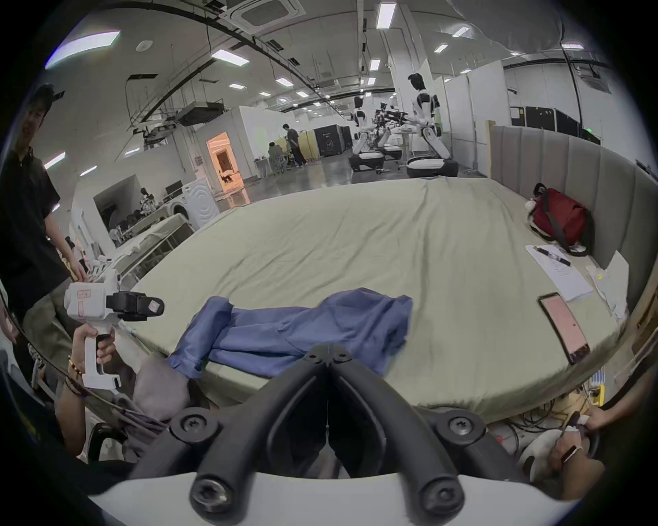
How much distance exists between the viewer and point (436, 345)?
0.838ft

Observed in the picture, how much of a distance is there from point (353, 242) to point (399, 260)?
15.1cm

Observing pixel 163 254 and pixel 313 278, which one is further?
pixel 163 254

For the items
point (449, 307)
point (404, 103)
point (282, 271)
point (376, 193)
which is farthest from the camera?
point (404, 103)

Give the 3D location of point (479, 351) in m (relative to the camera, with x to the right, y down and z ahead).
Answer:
(0.233, 0.136, 0.220)

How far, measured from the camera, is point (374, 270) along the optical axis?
0.426 m

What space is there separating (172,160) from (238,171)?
2.808 metres

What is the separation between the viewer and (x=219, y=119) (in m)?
5.137

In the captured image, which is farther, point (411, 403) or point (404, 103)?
point (404, 103)

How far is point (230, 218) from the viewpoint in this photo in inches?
44.66

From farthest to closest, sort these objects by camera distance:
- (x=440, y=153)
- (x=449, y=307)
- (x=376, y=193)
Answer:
(x=440, y=153), (x=376, y=193), (x=449, y=307)

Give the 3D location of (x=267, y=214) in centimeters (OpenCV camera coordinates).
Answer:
(-32.7, -25.8, 97.4)

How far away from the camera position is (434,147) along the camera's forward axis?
78.55 inches

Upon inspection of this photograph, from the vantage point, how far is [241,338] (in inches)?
11.91

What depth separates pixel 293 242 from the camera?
62.3 centimetres

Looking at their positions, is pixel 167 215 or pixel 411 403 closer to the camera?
pixel 411 403

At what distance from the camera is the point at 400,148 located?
4016 millimetres

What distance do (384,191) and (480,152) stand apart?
2.824m

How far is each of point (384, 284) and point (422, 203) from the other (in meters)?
0.484

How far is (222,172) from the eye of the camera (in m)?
6.520

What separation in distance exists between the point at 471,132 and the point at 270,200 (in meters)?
3.367

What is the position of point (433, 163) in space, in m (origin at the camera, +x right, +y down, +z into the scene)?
(1.316, -1.253, 2.015)

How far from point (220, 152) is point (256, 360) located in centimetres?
844.0
